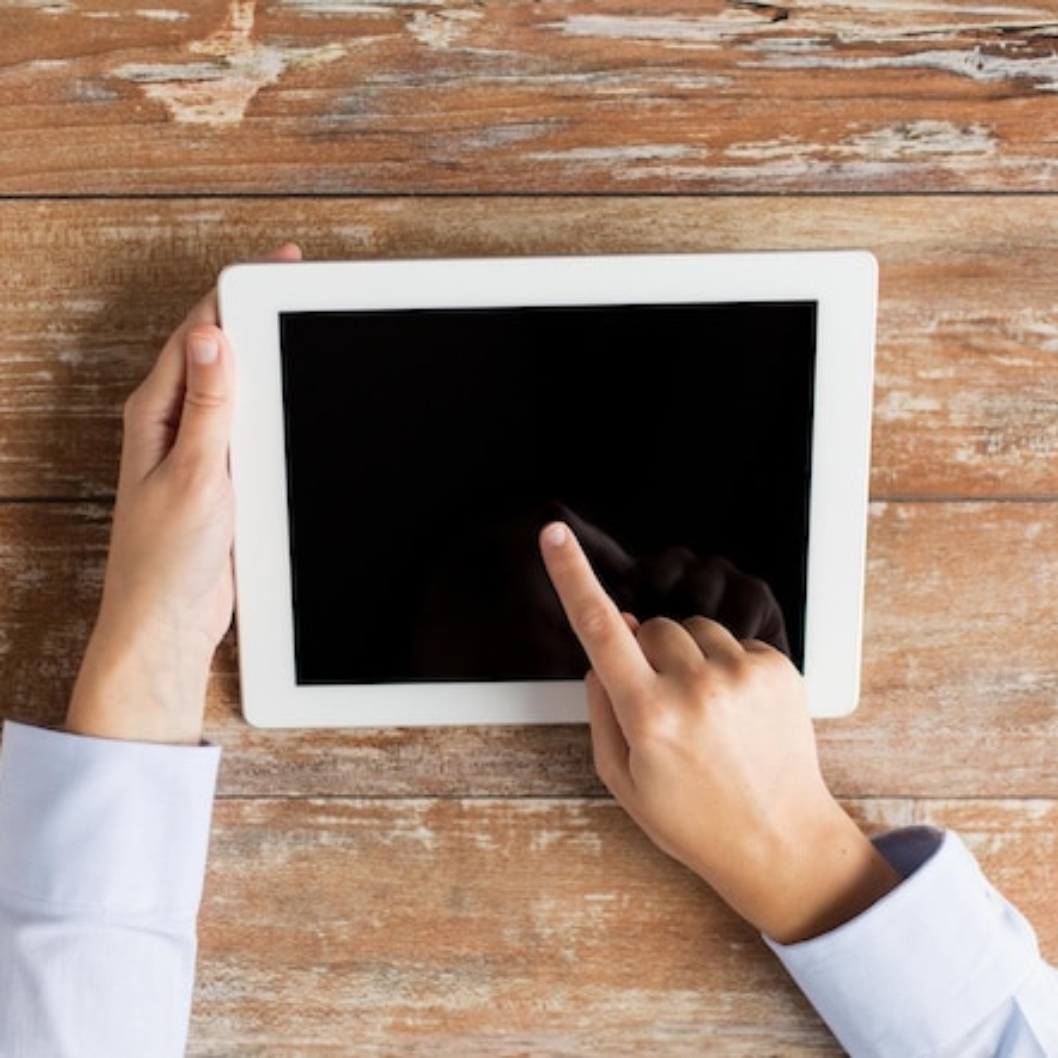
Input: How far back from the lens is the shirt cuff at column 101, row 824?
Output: 75.0 centimetres
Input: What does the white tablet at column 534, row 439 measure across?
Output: 24.3 centimetres
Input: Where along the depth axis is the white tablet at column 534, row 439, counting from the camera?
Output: 74.5 centimetres
